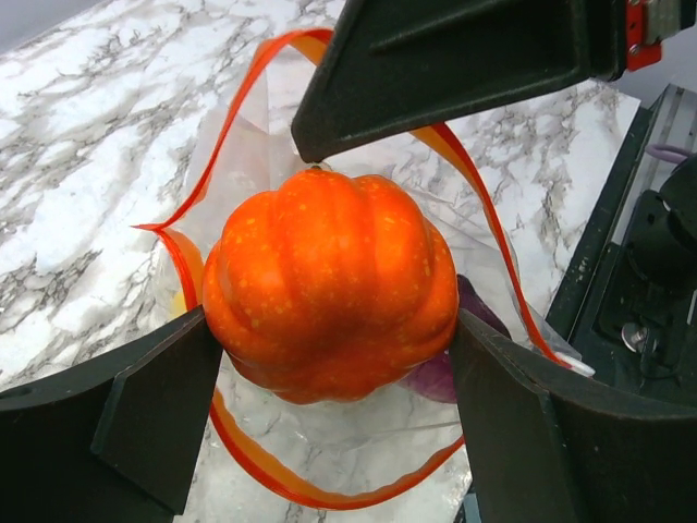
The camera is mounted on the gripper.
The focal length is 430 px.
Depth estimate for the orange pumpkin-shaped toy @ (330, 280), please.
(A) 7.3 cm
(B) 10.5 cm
(B)
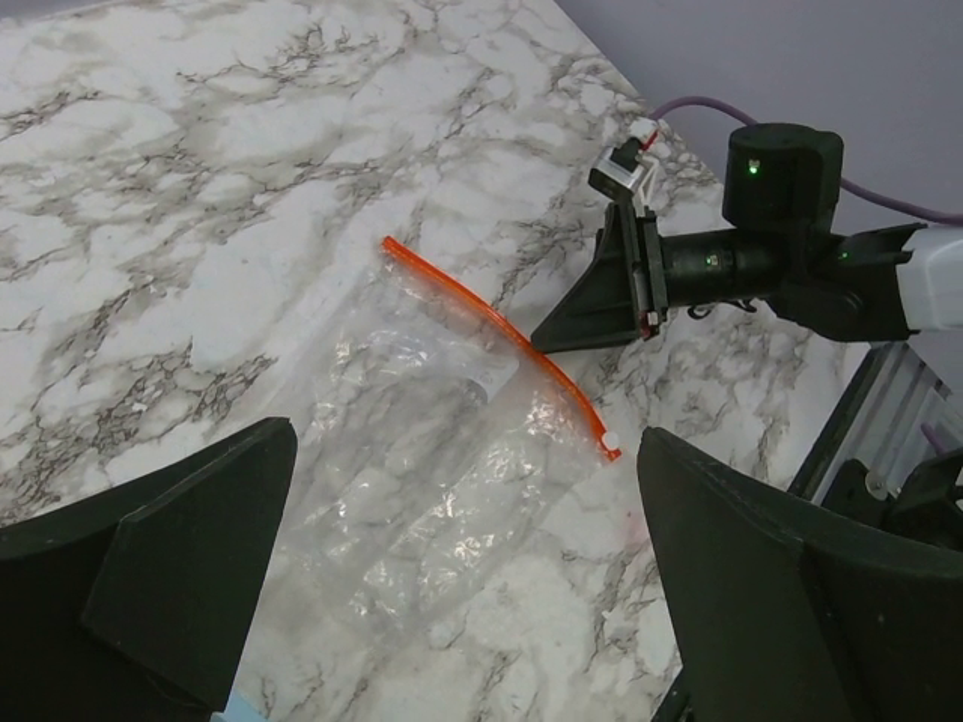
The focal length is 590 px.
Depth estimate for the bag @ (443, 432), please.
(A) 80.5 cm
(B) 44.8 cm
(B)
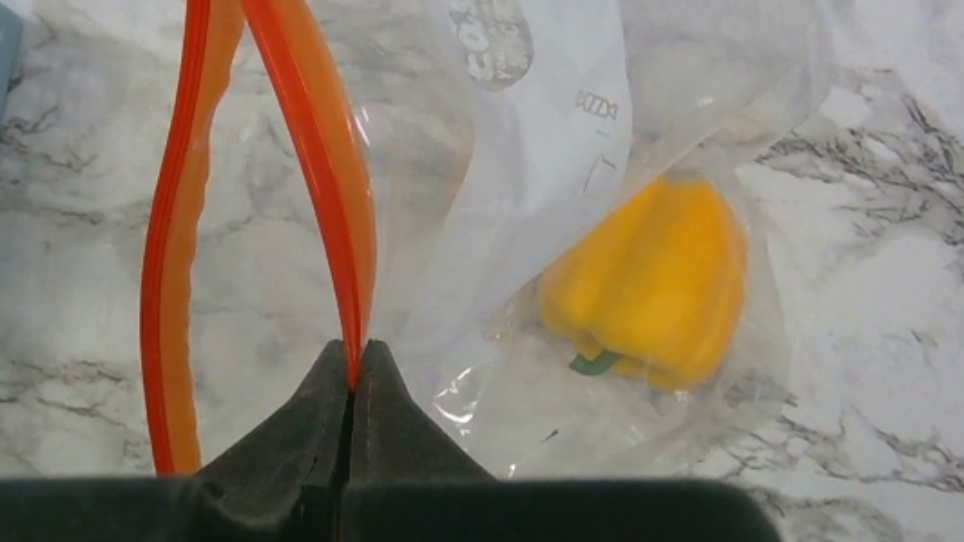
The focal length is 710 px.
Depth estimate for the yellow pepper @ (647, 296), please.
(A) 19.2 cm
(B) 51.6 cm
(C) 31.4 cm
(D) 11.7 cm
(C)
